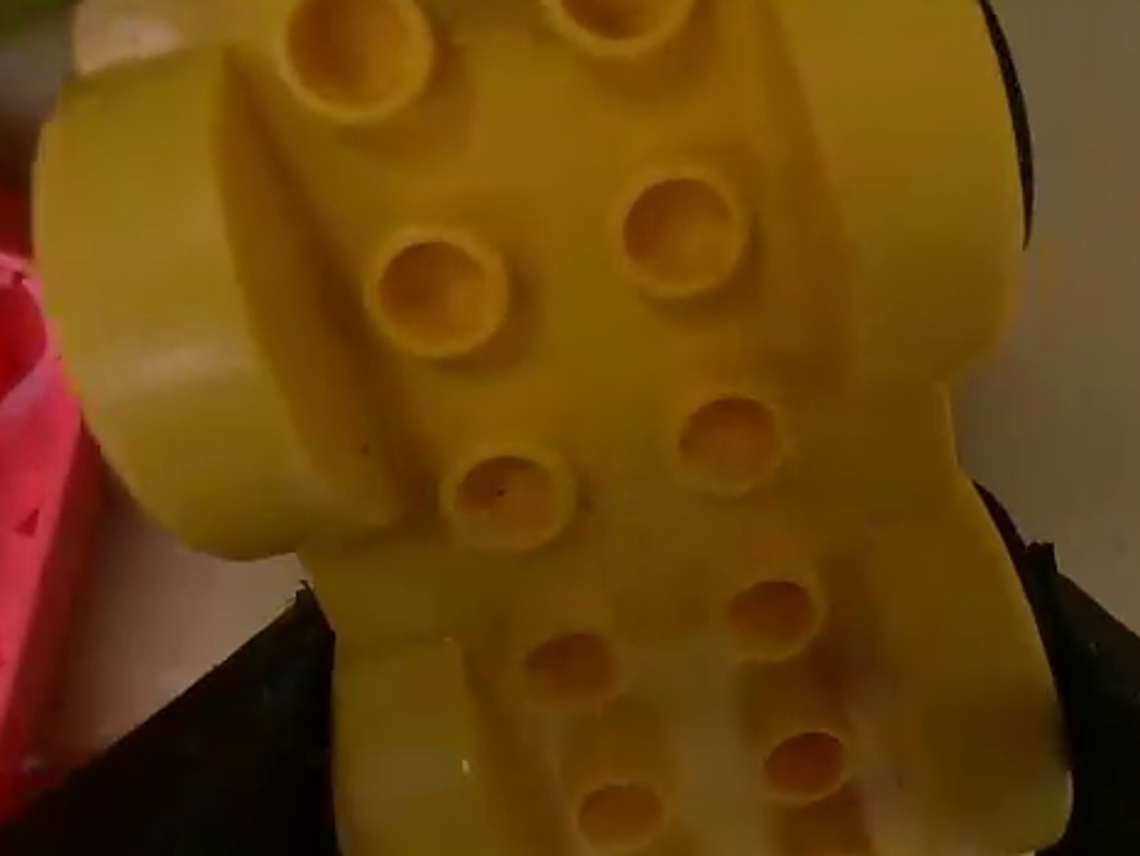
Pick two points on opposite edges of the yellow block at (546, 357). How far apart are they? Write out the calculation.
Real size ≈ 5.7 cm
Endpoints: (77, 393), (1004, 322)
Size in the image = √((1004 - 77)² + (393 - 322)²) = 930 px
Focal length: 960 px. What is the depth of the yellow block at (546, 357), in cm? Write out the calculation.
Distance = focal length · real size / size in the image = 960 · 5.7 / 930 = 5.9 cm
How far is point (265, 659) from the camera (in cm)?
7.2
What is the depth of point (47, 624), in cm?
9.0
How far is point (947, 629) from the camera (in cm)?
7.0
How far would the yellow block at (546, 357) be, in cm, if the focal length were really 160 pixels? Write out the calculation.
Distance = focal length · real size / size in the image = 160 · 5.7 / 930 = 1.0 cm
